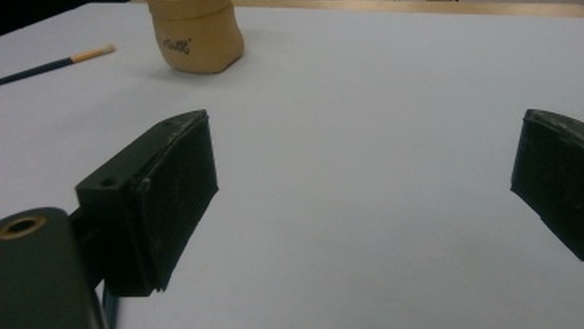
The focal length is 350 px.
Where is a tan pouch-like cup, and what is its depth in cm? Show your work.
Position in the image: (199, 37)
Edge pixels: (156, 36), (234, 16)
Size in pixels = sqrt((234 - 156)**2 + (36 - 16)**2) = 81 px
True size ~ 7.8 cm
Distance from the camera = focal length * true size / size in pixels = 350 * 7.8 / 81 = 33.7 cm
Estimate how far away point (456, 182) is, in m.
0.205
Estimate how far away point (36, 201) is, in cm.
23.5
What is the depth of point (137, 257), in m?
0.066
